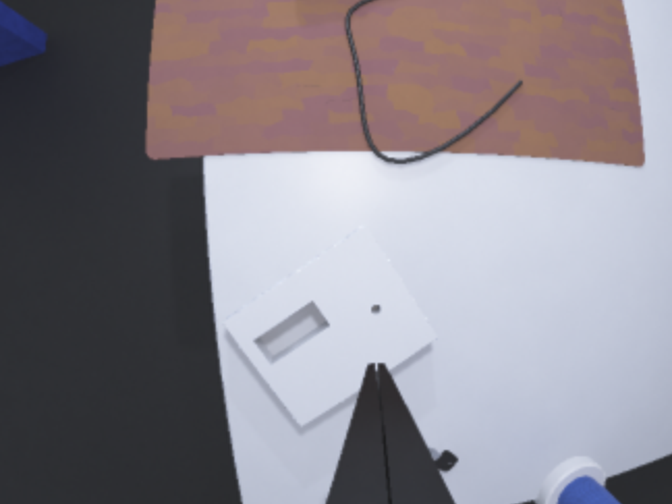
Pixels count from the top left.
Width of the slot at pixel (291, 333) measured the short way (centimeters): 2.7 cm
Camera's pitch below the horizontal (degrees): 85 degrees
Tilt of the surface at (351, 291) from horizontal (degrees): 0 degrees
